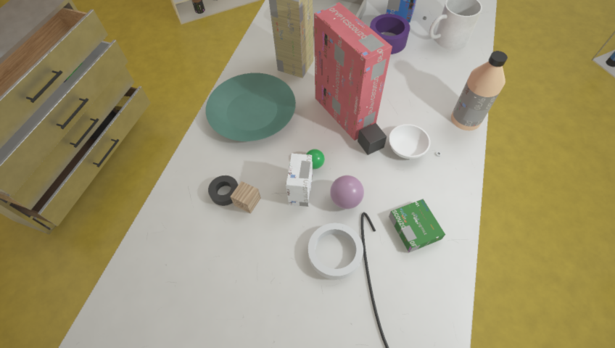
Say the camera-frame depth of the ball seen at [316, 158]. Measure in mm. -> 761 mm
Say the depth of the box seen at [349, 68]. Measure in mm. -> 691 mm
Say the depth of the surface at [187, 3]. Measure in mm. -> 2569 mm
